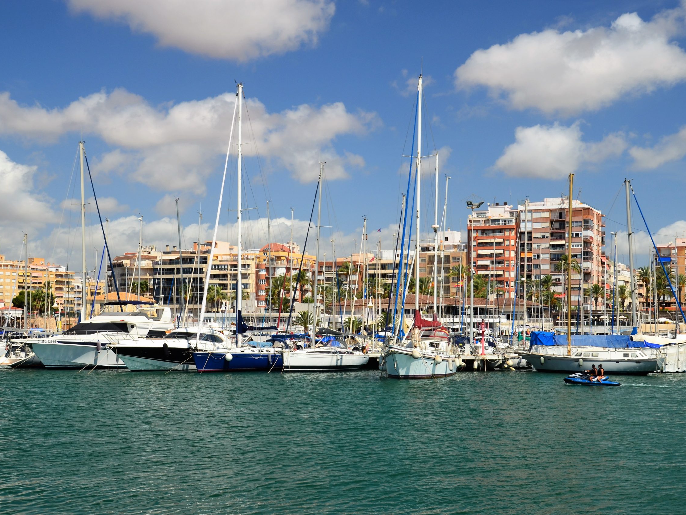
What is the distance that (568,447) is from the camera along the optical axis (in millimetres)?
29138

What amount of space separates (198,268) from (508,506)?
205ft

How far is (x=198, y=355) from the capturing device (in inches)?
2059

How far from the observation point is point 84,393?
42738mm

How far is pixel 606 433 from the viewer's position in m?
32.1

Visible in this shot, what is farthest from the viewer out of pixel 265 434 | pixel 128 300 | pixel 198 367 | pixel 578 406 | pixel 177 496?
pixel 128 300

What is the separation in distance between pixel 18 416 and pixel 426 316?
35.9 m

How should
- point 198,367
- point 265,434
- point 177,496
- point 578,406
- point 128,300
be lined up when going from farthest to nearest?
1. point 128,300
2. point 198,367
3. point 578,406
4. point 265,434
5. point 177,496

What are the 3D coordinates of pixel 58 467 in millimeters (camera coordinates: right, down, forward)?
(-9737, 7170, 25084)

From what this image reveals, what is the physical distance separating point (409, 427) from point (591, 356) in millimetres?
28963

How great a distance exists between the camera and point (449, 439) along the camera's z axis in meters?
30.7

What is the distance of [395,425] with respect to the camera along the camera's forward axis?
110ft

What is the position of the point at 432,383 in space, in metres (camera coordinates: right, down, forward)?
(5.92, 8.39, 48.56)

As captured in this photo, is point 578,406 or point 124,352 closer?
point 578,406

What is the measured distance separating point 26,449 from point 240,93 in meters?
33.6

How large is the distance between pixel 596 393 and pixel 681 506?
82.4ft

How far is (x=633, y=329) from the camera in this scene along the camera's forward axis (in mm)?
68477

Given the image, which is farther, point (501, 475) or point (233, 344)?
point (233, 344)

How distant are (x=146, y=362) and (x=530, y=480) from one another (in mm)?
36175

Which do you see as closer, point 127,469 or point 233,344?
point 127,469

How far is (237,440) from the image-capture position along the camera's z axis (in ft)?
98.6

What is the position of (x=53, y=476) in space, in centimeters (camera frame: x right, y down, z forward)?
(-941, 713, 2386)

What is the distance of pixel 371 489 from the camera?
75.3 feet
